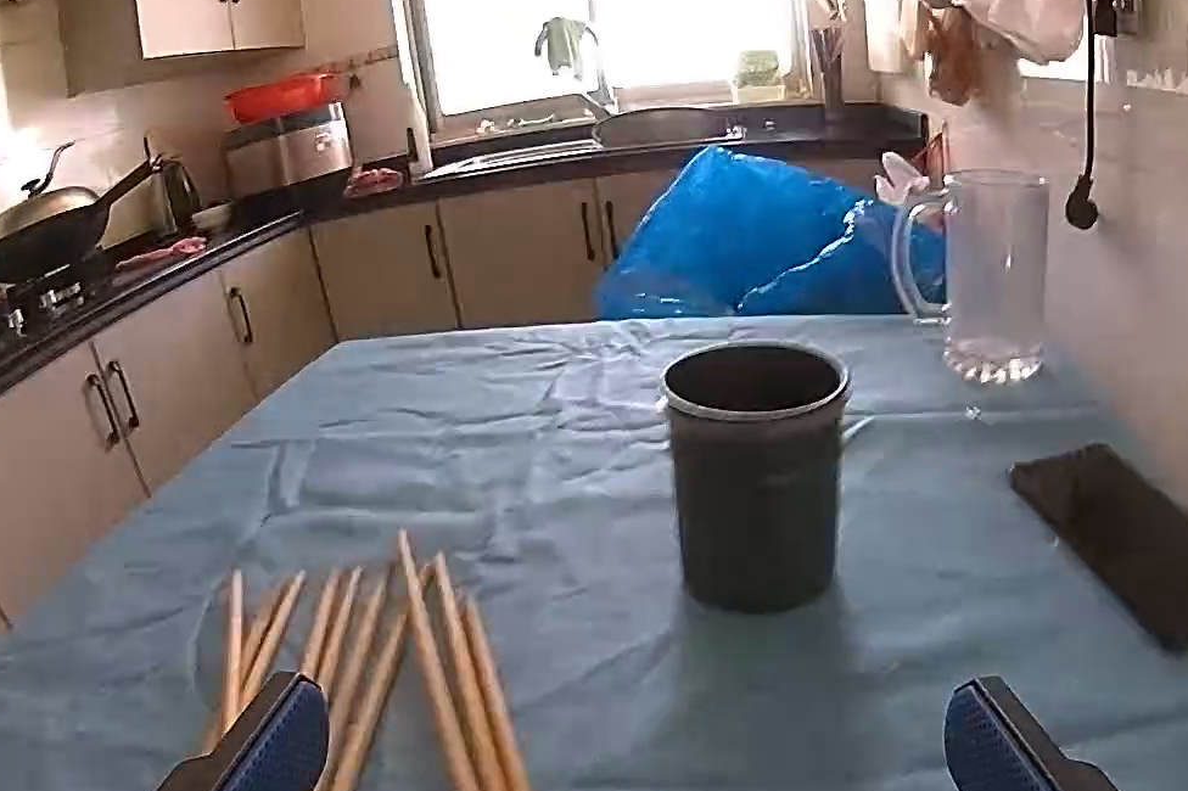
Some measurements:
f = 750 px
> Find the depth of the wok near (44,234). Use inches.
I'd say 40.2 inches.
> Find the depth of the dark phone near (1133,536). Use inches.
I'd say 12.6 inches.
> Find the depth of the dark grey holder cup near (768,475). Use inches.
I'd say 11.5 inches.
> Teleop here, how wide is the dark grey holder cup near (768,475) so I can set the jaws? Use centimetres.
Probably around 6.8 centimetres.
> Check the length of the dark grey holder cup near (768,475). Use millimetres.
123 millimetres end to end.
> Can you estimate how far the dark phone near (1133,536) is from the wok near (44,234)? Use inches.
Straight line: 62.9 inches.
